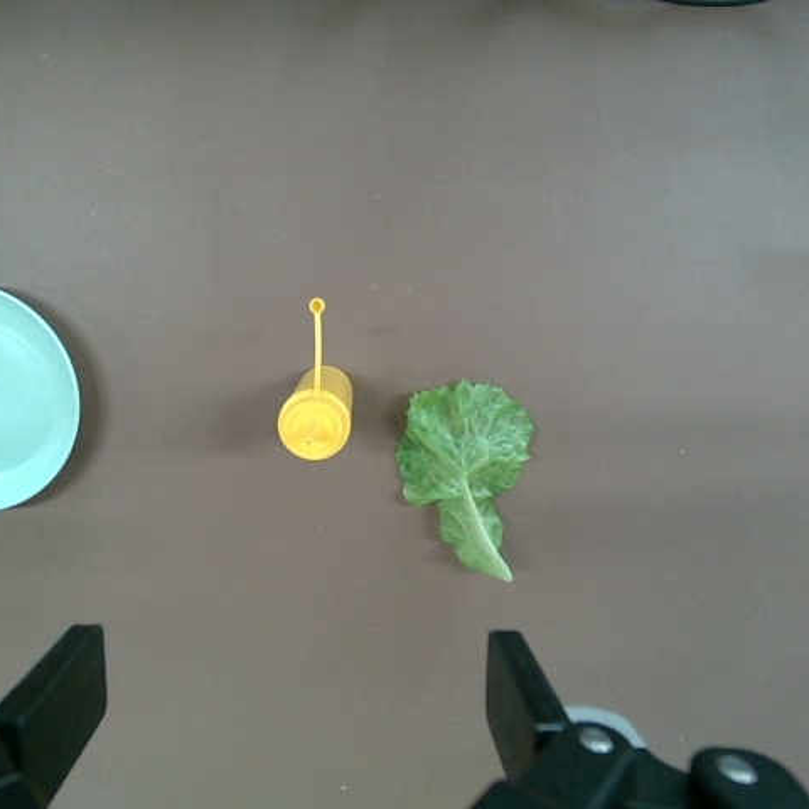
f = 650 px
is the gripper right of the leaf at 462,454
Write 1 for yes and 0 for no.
0
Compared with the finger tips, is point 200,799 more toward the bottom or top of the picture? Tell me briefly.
Point 200,799 is closer to the bottom edge than the finger tips.
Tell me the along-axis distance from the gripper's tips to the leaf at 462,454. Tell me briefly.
The leaf at 462,454: 38 cm.
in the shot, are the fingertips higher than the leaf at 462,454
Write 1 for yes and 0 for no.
0.
